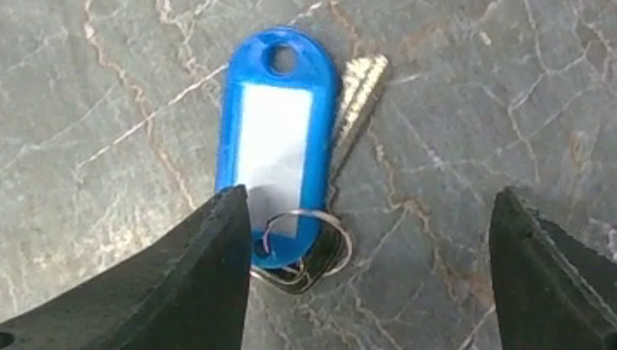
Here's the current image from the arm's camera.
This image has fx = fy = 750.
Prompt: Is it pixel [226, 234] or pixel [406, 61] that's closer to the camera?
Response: pixel [226, 234]

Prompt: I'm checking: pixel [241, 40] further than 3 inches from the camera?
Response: yes

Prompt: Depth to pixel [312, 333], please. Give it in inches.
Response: 6.4

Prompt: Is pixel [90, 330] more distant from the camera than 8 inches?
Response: no

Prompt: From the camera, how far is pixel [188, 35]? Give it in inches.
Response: 6.1

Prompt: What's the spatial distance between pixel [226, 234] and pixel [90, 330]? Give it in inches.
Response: 1.6

